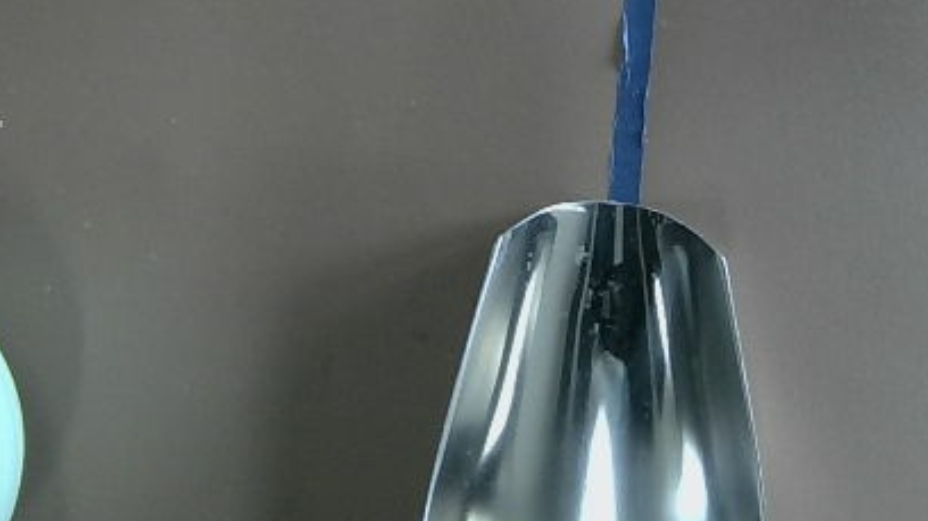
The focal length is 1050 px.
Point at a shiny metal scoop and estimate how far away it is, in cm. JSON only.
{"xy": [594, 510], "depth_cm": 30.8}
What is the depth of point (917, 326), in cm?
32.5
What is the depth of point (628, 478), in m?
0.307
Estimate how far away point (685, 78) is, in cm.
33.6
